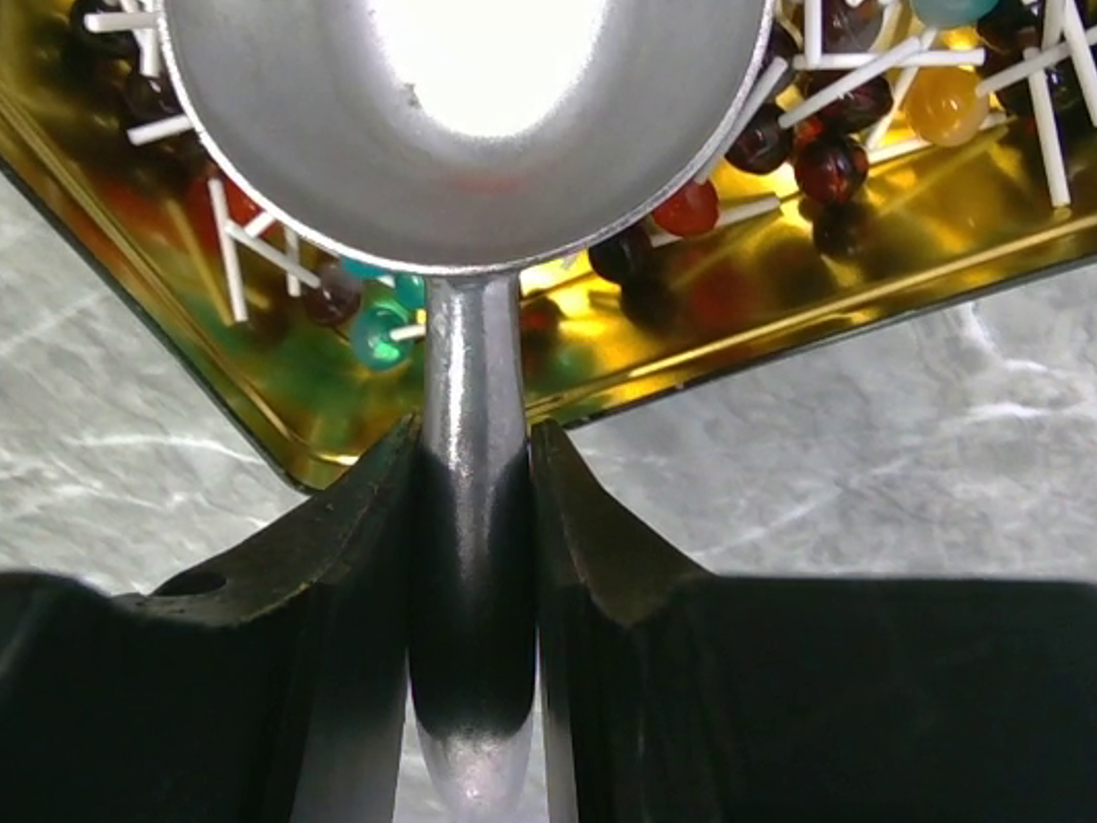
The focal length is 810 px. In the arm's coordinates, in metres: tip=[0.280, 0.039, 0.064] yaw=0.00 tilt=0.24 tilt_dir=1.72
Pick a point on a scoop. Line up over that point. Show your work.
Scoop: pixel (459, 58)
Spot straight below the gripper: (476, 438)
Gap right in the image ≈ -0.002 m
Gap up in the image ≈ 0.065 m
Image right, in the arm's axes = (cos(yaw), sin(yaw)) = (cos(0.00), sin(0.00)) = (1.000, 0.000)
Image up, in the arm's axes = (-sin(yaw), cos(yaw)) = (0.000, 1.000)
Move = gap right × image right + gap up × image up = -0.002 × (1.000, 0.000) + 0.065 × (0.000, 1.000) = (-0.002, 0.065) m
Target = tip + move = (0.280, 0.039) + (-0.002, 0.065) = (0.278, 0.104) m
Length of the move = √((-0.002)² + 0.065²) = 0.065 m
Lined up before the move (within 0.02 m)? 0.065 ≥ 0.02, so no
